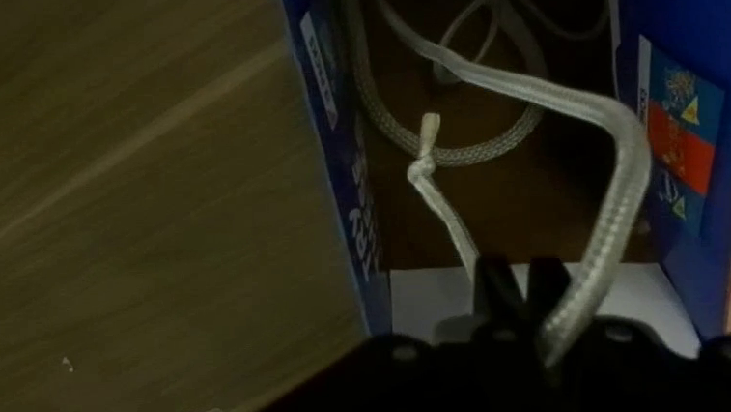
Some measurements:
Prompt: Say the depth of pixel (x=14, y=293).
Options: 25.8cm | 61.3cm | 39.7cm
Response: 61.3cm

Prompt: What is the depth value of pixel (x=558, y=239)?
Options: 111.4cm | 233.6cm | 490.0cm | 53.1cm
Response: 53.1cm

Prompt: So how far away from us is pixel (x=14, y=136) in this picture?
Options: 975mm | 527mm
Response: 527mm

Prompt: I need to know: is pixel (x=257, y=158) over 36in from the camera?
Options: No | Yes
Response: No

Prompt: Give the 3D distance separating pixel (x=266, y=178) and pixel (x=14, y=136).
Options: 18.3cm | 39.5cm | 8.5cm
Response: 18.3cm

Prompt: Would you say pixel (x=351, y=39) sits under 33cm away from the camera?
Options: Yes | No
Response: No

